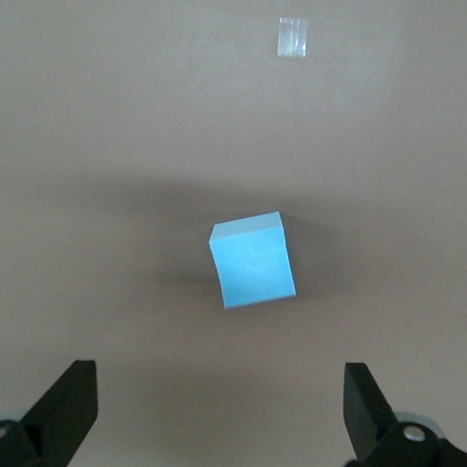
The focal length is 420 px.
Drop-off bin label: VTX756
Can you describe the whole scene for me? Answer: A light blue block sits near the middle of a plain grey-beige surface, with soft shadows around it. A small, shiny, see-through piece that looks like tape lies near the top. Two black gripper fingers reach in from the bottom corners.
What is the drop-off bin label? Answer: VTX756
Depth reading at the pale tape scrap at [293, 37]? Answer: 0.358 m
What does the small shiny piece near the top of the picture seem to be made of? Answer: Clear plastic, perhaps tape
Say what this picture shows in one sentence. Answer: A blue block rests on a plain surface in front of a gripper's two black fingers, with a small shiny clear piece further away.
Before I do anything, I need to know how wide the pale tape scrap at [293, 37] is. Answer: 0.025 m
